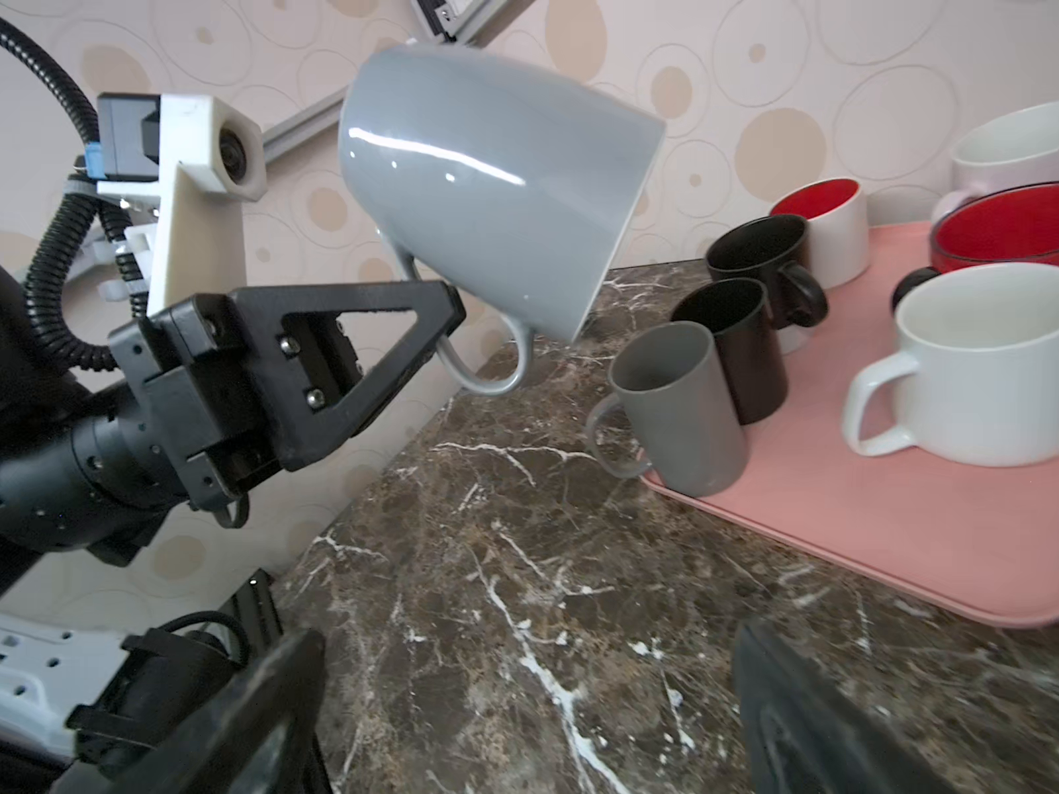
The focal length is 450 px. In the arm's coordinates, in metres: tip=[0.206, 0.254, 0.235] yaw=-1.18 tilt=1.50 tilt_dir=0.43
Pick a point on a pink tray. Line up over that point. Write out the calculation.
Pink tray: pixel (925, 549)
Where the gripper would land: below the image
Offset right in the image ≈ 0.152 m
Offset up in the image ≈ 0.123 m
Image right, in the arm's axes = (cos(yaw), sin(yaw)) = (cos(-1.18), sin(-1.18)) = (0.381, -0.925)
Image up, in the arm's axes = (-sin(yaw), cos(yaw)) = (0.925, 0.381)
Move = offset right × image right + offset up × image up = 0.152 × (0.381, -0.925) + 0.123 × (0.925, 0.381) = (0.172, -0.094) m
Target = tip + move = (0.206, 0.254) + (0.172, -0.094) = (0.378, 0.160) m
Distance to move = √(0.172² + (-0.094)²) = 0.196 m
Lined up to begin with (within 0.02 m)? 0.196 ≥ 0.02, so no
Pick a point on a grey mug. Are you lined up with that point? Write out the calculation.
Grey mug: pixel (498, 184)
Where the gripper would land: below the image
Offset right in the image ≈ 0.028 m
Offset up in the image ≈ 0.096 m
Image right, in the arm's axes = (cos(yaw), sin(yaw)) = (cos(-1.18), sin(-1.18)) = (0.381, -0.925)
Image up, in the arm's axes = (-sin(yaw), cos(yaw)) = (0.925, 0.381)
Move = offset right × image right + offset up × image up = 0.028 × (0.381, -0.925) + 0.096 × (0.925, 0.381) = (0.099, 0.011) m
Target = tip + move = (0.206, 0.254) + (0.099, 0.011) = (0.305, 0.265) m
Distance to move = √(0.099² + 0.011²) = 0.100 m
Lined up (within 0.02 m)? 0.100 ≥ 0.02, so no
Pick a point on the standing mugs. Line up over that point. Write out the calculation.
Standing mugs: pixel (676, 413)
Where the gripper would land: below the image
Offset right in the image ≈ 0.055 m
Offset up in the image ≈ 0.210 m
Image right, in the arm's axes = (cos(yaw), sin(yaw)) = (cos(-1.18), sin(-1.18)) = (0.381, -0.925)
Image up, in the arm's axes = (-sin(yaw), cos(yaw)) = (0.925, 0.381)
Move = offset right × image right + offset up × image up = 0.055 × (0.381, -0.925) + 0.210 × (0.925, 0.381) = (0.215, 0.029) m
Target = tip + move = (0.206, 0.254) + (0.215, 0.029) = (0.421, 0.283) m
Distance to move = √(0.215² + 0.029²) = 0.217 m
Lined up to begin with (within 0.02 m)? 0.217 ≥ 0.02, so no
